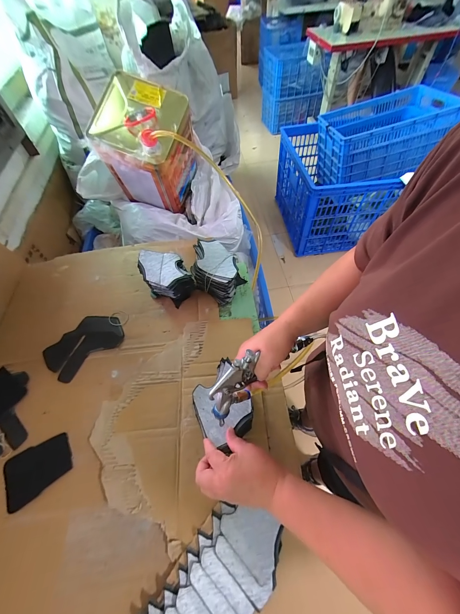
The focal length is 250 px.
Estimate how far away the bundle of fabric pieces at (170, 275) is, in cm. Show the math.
Opposite edges: (142, 250), (178, 308)
Real size ≈ 18.8 cm
Size in the image = √((178 - 142)² + (308 - 250)²) = 68 px
Depth = focal length · real size / size in the image = 250 · 18.8 / 68 = 69.1 cm
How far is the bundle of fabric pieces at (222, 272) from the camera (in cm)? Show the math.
Opposite edges: (194, 245), (244, 284)
Real size ≈ 17.8 cm
Size in the image = √((244 - 194)² + (284 - 245)²) = 63 px
Depth = focal length · real size / size in the image = 250 · 17.8 / 63 = 70.6 cm
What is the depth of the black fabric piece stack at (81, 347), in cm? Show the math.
Opposite edges: (49, 370), (119, 319)
Real size ≈ 22.2 cm
Size in the image = √((119 - 49)² + (370 - 319)²) = 87 px
Depth = focal length · real size / size in the image = 250 · 22.2 / 87 = 63.8 cm
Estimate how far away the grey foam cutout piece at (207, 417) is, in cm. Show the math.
Opposite edges: (226, 358), (227, 455)
Real size ≈ 17.5 cm
Size in the image = √((227 - 226)² + (455 - 358)²) = 97 px
Depth = focal length · real size / size in the image = 250 · 17.5 / 97 = 45.1 cm
